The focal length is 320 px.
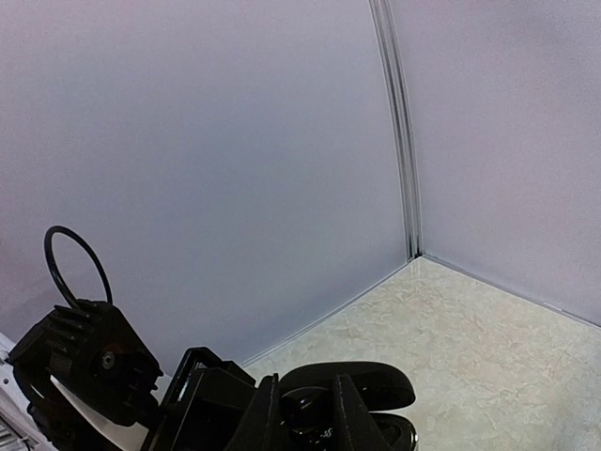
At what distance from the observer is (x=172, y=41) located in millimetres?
410

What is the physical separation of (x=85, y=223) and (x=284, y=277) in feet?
1.23

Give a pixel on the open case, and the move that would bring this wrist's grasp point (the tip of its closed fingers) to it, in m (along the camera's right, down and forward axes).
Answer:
(352, 387), offset (0.013, -0.007, -0.012)

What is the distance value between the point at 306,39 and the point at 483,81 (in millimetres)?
332

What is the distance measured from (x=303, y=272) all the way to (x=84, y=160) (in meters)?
0.45

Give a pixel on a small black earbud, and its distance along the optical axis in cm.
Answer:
(315, 415), 8.5 cm

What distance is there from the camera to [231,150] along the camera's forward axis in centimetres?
50.8

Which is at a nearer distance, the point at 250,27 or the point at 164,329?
the point at 250,27

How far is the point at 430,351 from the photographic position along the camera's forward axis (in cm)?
49.4

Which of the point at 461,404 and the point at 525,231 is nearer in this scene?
the point at 461,404

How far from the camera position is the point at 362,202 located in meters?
0.69

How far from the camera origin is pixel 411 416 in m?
0.39

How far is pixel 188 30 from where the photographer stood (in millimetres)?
417

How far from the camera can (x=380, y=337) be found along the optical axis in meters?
0.56

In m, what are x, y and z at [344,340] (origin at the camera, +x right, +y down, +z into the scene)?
(0.080, 0.220, 0.576)

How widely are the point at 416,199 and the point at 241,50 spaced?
0.52 meters

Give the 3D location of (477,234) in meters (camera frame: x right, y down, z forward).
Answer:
(0.379, 0.022, 0.621)

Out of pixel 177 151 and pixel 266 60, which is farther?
pixel 266 60

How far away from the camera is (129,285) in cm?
46.4
